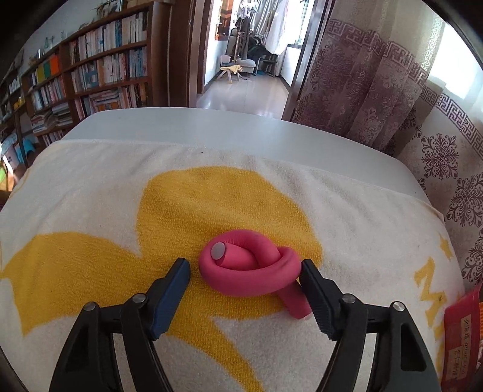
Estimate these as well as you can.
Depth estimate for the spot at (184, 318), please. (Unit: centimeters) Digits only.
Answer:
9.8
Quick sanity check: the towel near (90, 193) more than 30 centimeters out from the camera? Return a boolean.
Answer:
False
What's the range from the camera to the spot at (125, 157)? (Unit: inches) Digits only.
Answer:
7.1
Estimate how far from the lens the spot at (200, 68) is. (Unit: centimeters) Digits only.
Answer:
169.8
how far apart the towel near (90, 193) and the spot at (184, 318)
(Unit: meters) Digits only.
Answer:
0.154
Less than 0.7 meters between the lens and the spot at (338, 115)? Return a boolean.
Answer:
True
